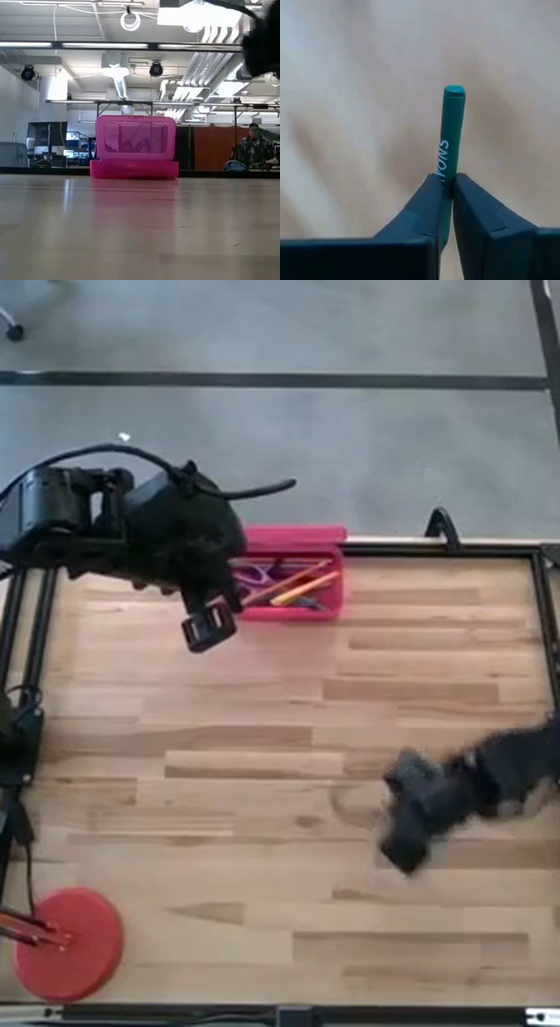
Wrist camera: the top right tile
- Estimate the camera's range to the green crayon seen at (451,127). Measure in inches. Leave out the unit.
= 3.6
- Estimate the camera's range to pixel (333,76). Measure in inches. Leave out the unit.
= 6.9
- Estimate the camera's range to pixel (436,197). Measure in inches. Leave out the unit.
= 3.2
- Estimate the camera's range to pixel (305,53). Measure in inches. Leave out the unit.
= 7.0
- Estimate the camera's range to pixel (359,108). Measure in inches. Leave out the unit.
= 6.8
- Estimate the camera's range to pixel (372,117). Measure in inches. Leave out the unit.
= 6.7
